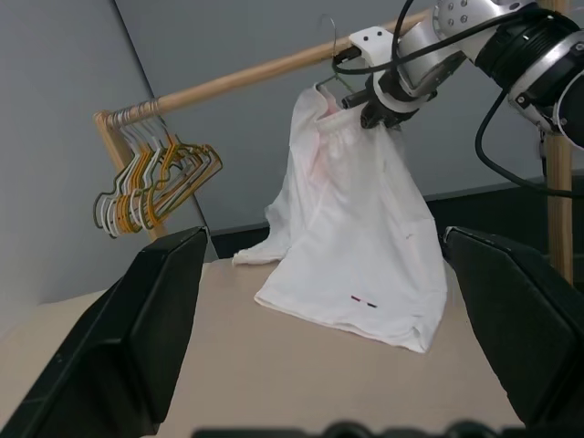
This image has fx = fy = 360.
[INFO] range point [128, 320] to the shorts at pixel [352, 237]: 48.2 centimeters
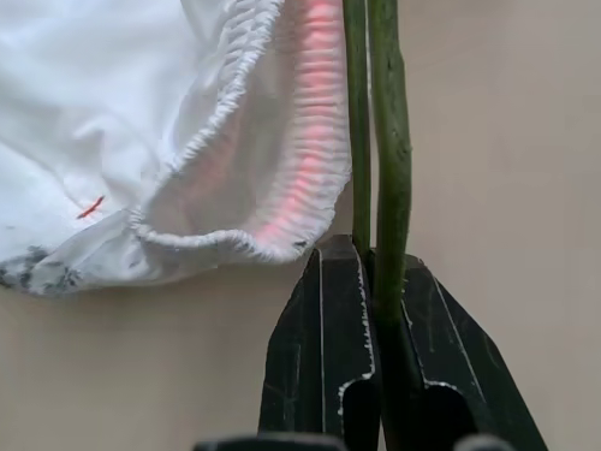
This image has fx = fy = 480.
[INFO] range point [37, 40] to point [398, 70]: 15.7 centimeters
